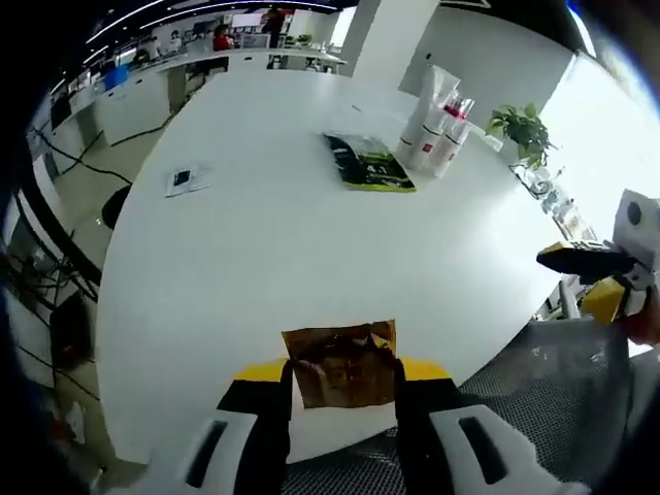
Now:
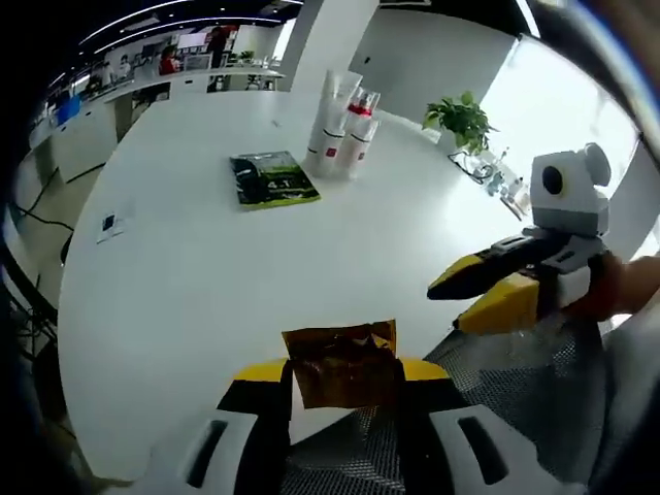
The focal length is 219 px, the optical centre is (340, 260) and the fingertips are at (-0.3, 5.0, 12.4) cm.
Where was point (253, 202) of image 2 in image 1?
[356, 182]
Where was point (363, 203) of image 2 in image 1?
[445, 201]
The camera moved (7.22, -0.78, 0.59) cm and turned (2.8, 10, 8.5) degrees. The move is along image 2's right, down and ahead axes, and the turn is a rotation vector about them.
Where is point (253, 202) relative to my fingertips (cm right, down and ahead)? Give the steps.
Match in image 1: (356, 182)
Lens distortion: too large to triangulate
Depth by eye ≈ 26.3 cm
Right of the camera ≈ -11.4 cm
Down from the camera ≈ -7.6 cm
Offset = (right, down, depth) − fingertips = (-11.4, -7.6, 26.3) − (-0.3, 5.0, 12.4) = (-11.1, -12.6, 13.9) cm
Between the fingers? no
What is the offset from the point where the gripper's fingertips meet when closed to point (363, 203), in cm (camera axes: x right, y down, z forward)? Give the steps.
Match in image 1: (445, 201)
Lens distortion: too large to triangulate
Depth by eye ≈ 34.2 cm
Right of the camera ≈ 3.7 cm
Down from the camera ≈ -9.2 cm
Offset = (right, down, depth) − fingertips = (3.7, -9.2, 34.2) − (-0.3, 5.0, 12.4) = (4.0, -14.2, 21.8) cm
Between the fingers? no
